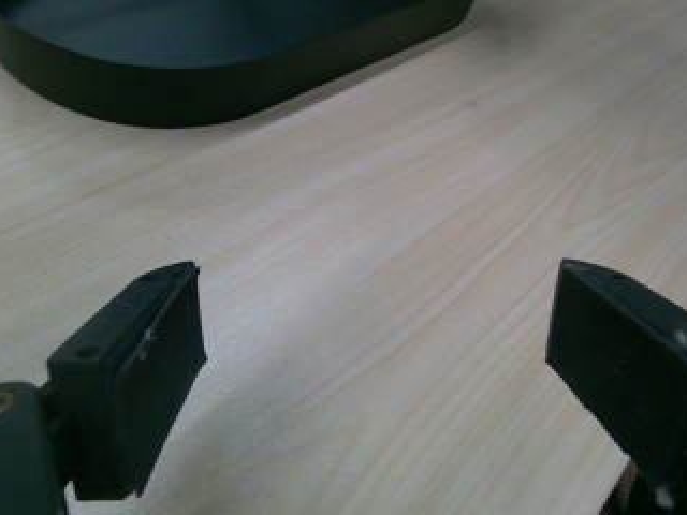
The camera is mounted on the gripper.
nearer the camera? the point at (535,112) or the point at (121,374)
The point at (121,374) is closer.
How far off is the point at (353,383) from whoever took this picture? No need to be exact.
I'd estimate 15 cm.
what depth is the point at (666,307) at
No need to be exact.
It's about 8 cm away.
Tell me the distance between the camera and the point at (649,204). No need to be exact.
I'd estimate 24 cm.
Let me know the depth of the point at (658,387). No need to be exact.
About 7 cm from the camera.
